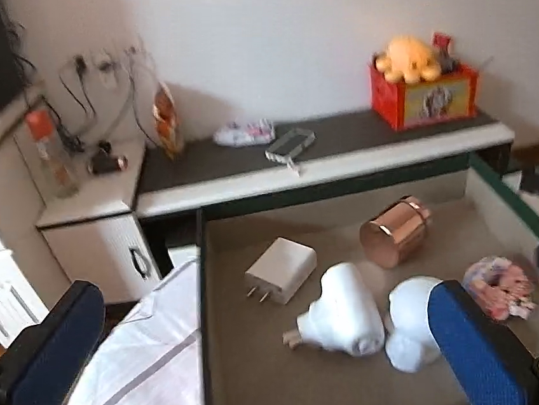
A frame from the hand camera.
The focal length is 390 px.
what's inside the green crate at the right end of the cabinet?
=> the crate there is actually red, and it has a yellow-orange plush toy and some other things in it.
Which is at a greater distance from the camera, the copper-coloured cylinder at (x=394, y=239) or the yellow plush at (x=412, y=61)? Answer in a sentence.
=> The more distant is the yellow plush.
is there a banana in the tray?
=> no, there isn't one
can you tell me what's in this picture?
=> a gripper is held over an open tray with a few small objects in it, in a room with a low dark-topped cabinet against a pale wall.
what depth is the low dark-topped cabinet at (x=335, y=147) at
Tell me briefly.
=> Roughly 113.5 cm from the viewpoint.
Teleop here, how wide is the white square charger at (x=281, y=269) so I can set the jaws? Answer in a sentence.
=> I'd estimate 4.2 cm.
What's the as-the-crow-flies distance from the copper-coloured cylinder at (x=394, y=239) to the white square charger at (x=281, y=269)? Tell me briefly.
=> Straight line: 9.4 cm.
